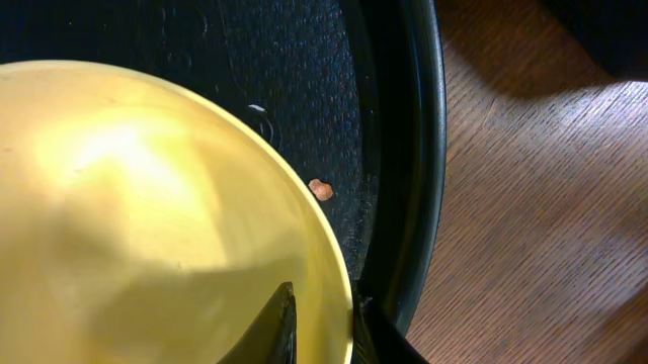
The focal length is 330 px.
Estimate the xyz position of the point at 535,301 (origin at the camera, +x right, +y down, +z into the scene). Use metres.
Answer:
(0.086, 0.049, 0.133)

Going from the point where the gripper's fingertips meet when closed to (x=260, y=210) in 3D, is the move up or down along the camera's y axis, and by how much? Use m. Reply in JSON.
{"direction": "up", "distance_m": 0.025}

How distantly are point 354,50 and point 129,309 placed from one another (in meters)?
0.12

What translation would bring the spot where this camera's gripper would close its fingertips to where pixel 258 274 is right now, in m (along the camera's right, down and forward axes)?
(-0.021, -0.003, 0.013)

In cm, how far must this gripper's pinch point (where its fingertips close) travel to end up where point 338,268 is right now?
1.5

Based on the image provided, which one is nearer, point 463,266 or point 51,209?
point 51,209

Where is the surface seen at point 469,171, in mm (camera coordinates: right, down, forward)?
(54, -4, 122)

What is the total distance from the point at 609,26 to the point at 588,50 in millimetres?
14

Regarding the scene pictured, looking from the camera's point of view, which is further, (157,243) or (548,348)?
(548,348)

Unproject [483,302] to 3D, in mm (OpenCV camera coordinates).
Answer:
(65, 49, 133)

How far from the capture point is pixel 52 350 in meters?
0.11

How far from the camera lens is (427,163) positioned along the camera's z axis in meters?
0.10

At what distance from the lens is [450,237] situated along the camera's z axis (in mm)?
127

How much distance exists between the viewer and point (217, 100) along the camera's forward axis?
11.5 cm

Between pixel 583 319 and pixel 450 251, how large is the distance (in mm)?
66

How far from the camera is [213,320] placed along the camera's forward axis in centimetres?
11.3

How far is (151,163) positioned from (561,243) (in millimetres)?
153

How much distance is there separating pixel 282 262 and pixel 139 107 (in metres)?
0.06

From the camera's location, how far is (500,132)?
0.12 meters

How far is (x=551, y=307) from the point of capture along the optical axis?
0.13 m

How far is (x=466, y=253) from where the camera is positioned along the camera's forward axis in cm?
12.9

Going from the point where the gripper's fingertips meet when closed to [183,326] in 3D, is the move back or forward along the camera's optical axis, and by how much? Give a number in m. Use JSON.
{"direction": "forward", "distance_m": 0.018}

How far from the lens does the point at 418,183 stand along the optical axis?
10.7 cm

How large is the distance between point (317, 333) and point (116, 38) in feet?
0.38

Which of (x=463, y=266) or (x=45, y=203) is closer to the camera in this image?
(x=45, y=203)
